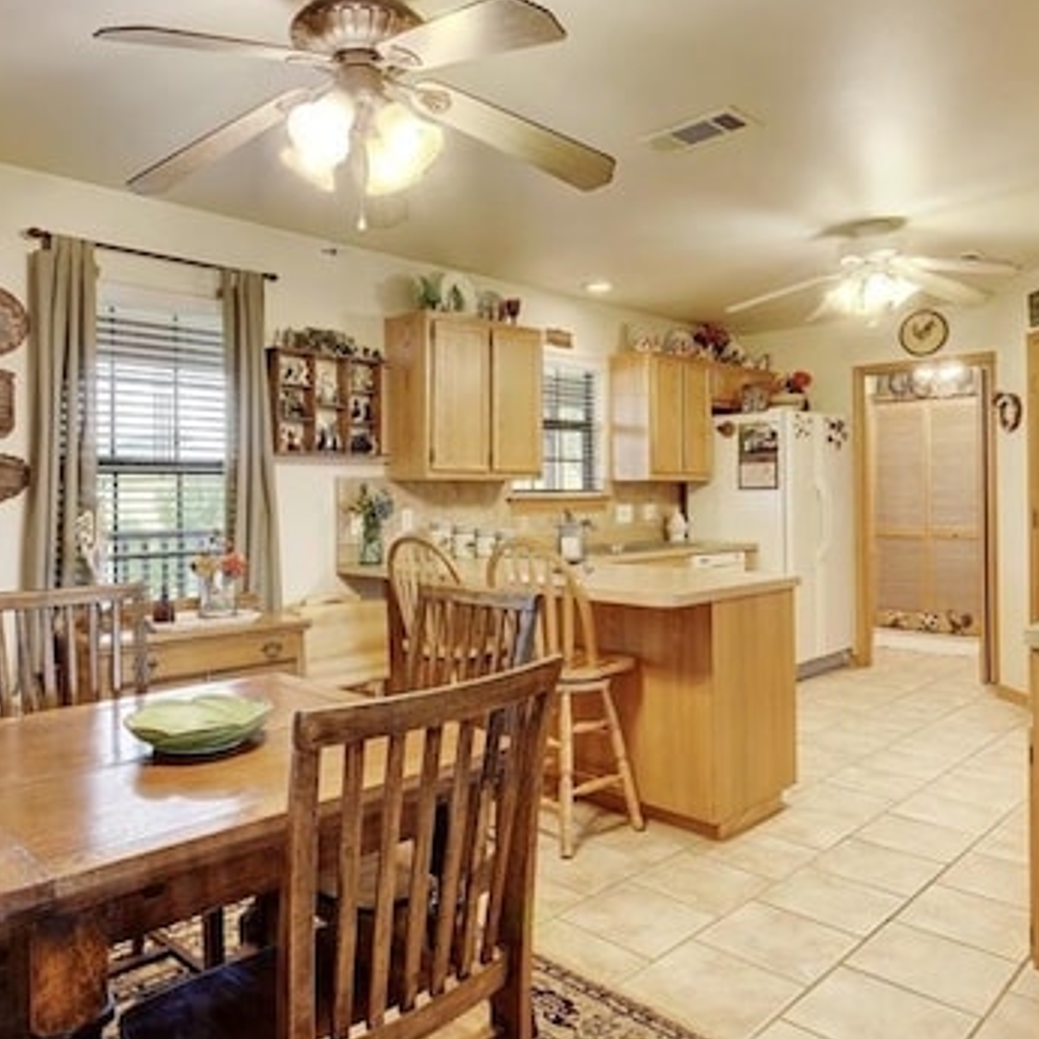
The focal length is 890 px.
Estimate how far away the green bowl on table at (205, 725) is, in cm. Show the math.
Endpoints: (127, 730), (269, 711)
Real span ≈ 27.8 cm
Span in the image = √((269 − 127)² + (730 − 711)²) = 143 px
Distance = focal length × real span ÷ span in the image = 890 × 27.8 ÷ 143 = 173.0 cm
